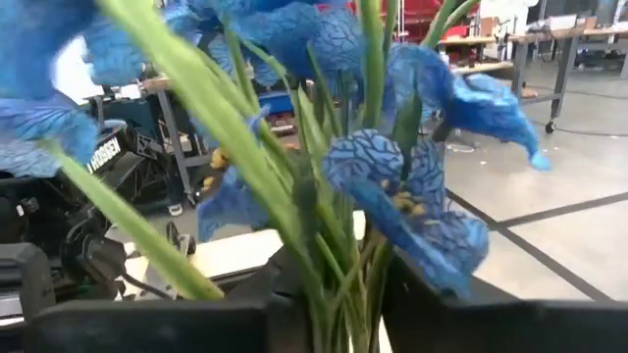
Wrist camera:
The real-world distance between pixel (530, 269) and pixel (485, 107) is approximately 70.8 in.
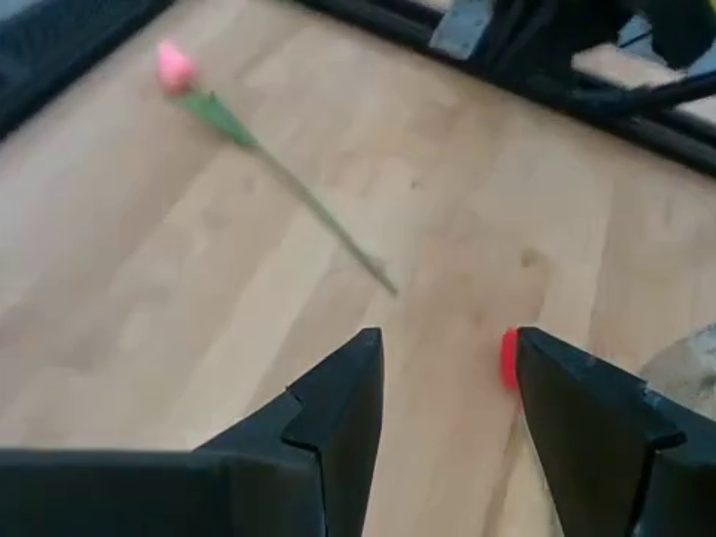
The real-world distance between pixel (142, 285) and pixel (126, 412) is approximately 3.9 in.
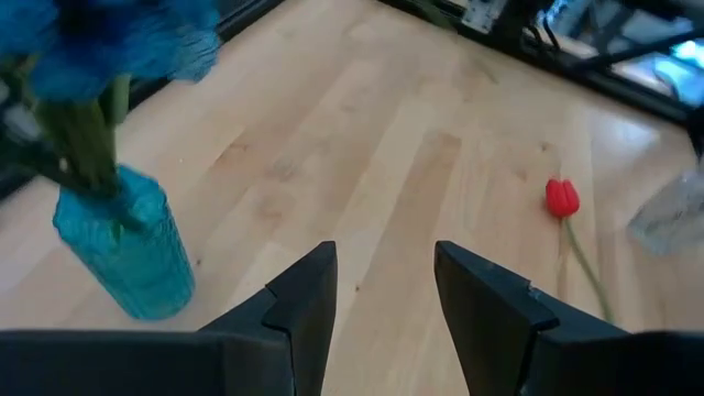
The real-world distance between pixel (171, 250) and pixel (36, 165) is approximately 3.9 in.
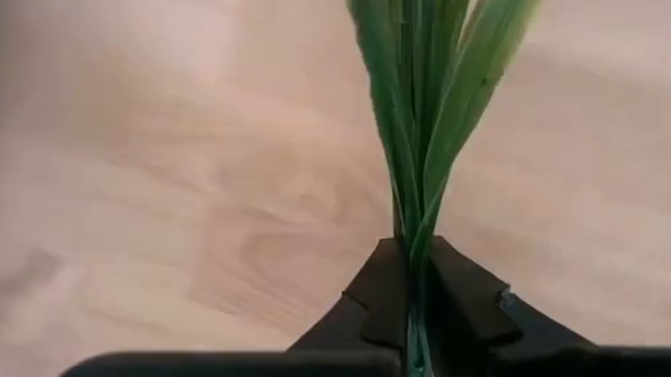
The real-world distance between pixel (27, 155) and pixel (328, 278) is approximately 6.5 in.
